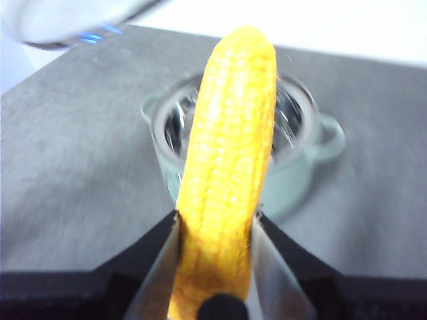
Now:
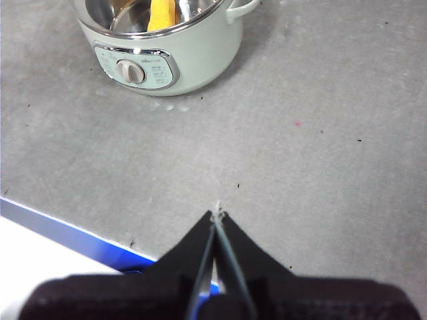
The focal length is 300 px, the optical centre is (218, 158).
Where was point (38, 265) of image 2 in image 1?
out of view
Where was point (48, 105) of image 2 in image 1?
[102, 219]
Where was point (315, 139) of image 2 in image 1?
hidden
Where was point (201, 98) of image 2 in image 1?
hidden
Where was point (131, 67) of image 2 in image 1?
hidden
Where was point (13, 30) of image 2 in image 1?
[80, 136]
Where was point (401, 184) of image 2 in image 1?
out of view
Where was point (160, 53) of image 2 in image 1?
hidden
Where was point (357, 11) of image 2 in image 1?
out of view
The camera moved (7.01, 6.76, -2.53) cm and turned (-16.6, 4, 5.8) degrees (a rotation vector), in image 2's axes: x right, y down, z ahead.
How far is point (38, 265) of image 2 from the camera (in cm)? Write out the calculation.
Match in image 1: out of view, so can't triangulate
Depth ≈ 39.8 cm
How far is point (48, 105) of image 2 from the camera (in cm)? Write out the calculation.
Match in image 1: (102, 219)
Lens distortion: small
Corrected for the turn = (102, 219) rotated by (16.6, -4, -5.8) degrees = (83, 144)
Shift in y = 144 - 105 = 39 px
Pixels from centre = 144 - 158 = -14 px
Depth = (focal length · move down - pixels from centre · move ahead) / shift = (300 · 6.76 - (-14) · (-2.53)) / 39 = (2028 - 35.42) / 39 = 1992.58 / 39 = 51.1 cm
